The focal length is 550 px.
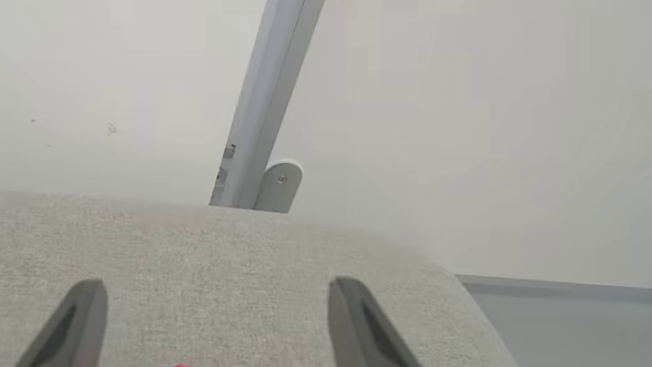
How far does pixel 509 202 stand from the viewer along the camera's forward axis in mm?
894

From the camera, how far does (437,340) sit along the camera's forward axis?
34.3 cm

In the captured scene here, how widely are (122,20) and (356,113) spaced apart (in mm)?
316

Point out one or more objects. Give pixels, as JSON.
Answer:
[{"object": "metal post", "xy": [289, 13]}]

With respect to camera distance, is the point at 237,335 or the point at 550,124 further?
the point at 550,124

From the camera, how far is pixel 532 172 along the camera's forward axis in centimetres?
88.0

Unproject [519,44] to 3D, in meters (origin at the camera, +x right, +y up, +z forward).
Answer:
(0.226, 0.166, 0.720)

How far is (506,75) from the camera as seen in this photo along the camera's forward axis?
29.26 inches

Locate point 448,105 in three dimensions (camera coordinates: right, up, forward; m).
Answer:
(0.149, 0.097, 0.739)

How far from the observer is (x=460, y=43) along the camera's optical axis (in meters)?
0.679

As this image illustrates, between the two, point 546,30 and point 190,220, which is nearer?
point 190,220

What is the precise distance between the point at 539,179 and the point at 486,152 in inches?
4.64

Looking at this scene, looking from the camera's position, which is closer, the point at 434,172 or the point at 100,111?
the point at 100,111

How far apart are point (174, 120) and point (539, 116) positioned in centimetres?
52.3

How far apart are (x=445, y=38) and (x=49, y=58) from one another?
1.429 feet

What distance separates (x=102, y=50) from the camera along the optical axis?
43.9 cm

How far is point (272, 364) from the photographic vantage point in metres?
0.276

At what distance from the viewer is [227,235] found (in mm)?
337
